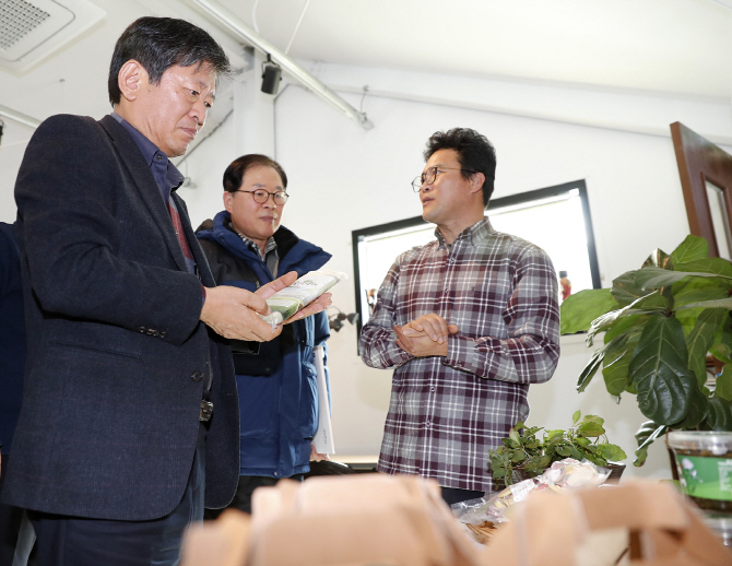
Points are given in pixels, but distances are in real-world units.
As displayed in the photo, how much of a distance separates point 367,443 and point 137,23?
11.5 feet

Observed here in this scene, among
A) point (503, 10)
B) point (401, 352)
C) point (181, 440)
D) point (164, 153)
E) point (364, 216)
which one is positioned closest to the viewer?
point (181, 440)

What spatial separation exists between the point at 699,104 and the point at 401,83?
6.69 feet

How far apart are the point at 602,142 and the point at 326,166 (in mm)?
2206

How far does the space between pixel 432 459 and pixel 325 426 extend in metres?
0.59

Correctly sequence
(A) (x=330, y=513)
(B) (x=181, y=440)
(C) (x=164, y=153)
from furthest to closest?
1. (C) (x=164, y=153)
2. (B) (x=181, y=440)
3. (A) (x=330, y=513)

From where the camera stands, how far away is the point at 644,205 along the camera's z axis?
352 centimetres

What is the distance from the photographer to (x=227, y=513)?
398mm

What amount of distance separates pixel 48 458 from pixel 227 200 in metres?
1.54

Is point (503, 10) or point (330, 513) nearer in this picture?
point (330, 513)

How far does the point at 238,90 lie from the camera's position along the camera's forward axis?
5.08 metres

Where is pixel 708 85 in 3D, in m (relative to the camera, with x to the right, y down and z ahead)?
(1.70, -0.98, 2.97)

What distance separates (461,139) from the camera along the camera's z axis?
85.9 inches

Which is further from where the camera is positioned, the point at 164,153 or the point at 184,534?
the point at 164,153

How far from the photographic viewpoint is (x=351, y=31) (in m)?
4.01

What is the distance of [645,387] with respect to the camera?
3.94 feet

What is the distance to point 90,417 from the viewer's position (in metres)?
0.94

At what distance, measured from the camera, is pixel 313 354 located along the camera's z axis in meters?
2.30

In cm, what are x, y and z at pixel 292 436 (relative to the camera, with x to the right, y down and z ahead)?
(-25, 51, 200)

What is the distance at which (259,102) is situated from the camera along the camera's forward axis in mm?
5078

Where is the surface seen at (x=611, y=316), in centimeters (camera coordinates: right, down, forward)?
(50, 7, 121)

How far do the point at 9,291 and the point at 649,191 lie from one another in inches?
130

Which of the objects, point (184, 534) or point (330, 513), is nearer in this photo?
point (330, 513)
